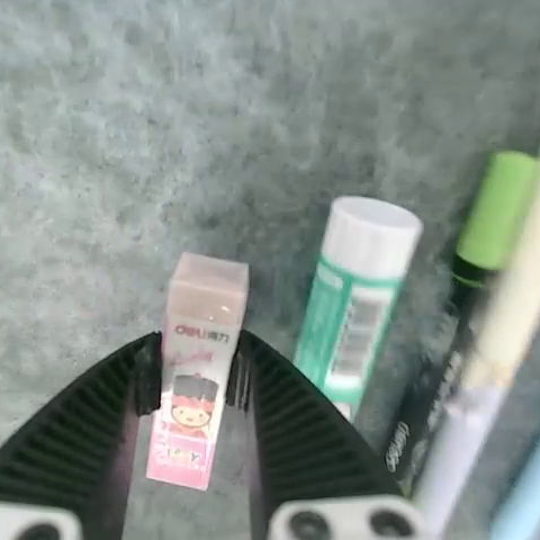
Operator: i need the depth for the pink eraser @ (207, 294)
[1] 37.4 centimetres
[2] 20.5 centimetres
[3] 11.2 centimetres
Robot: 3
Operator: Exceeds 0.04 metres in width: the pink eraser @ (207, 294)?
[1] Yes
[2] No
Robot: 2
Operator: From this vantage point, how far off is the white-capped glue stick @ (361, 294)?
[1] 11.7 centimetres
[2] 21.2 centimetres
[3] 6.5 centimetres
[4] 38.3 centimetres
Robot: 1
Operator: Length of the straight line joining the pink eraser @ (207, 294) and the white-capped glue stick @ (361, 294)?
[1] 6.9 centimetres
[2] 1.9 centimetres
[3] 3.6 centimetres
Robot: 3
